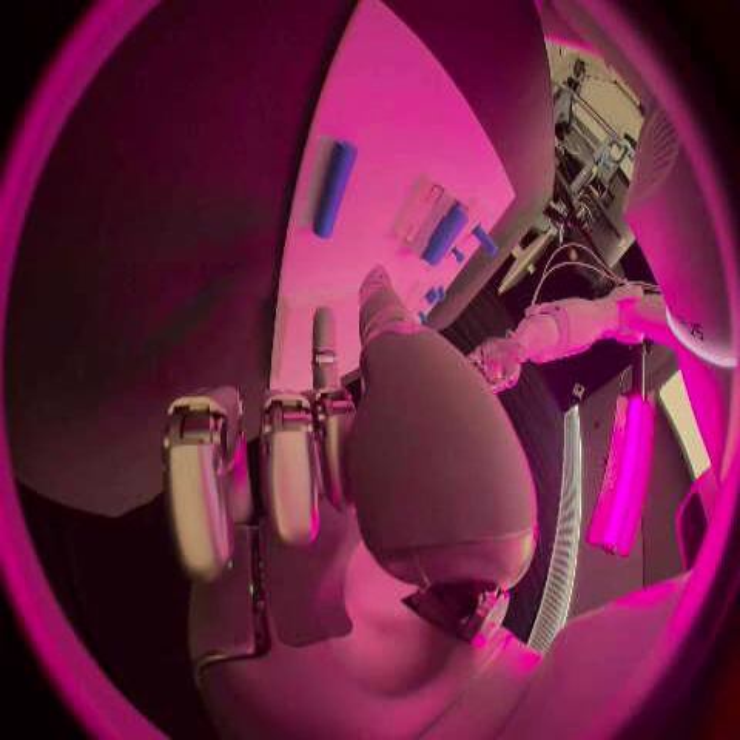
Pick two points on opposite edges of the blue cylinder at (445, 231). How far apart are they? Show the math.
True span: about 6.0 cm
Edge pixels: (427, 260), (462, 207)
Span in the image = sqrt((462 - 427)^2 + (260 - 207)^2) = 64 px
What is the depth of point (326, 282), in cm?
18.3
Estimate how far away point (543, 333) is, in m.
0.364
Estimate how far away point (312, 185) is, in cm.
10.5
